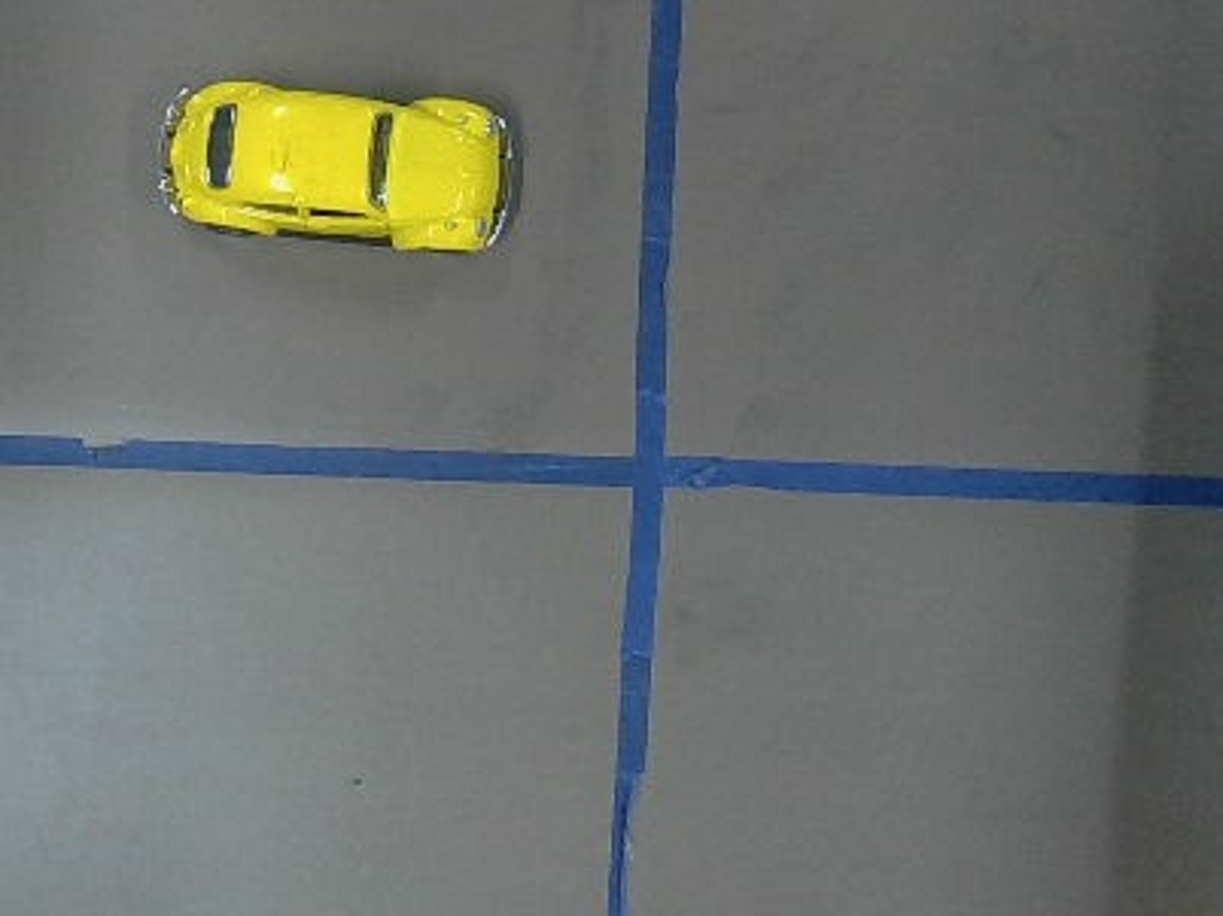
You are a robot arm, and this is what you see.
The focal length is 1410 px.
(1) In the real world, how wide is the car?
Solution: roughly 0.045 meters
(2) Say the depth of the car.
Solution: roughly 0.436 meters
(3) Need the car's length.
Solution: roughly 0.113 meters
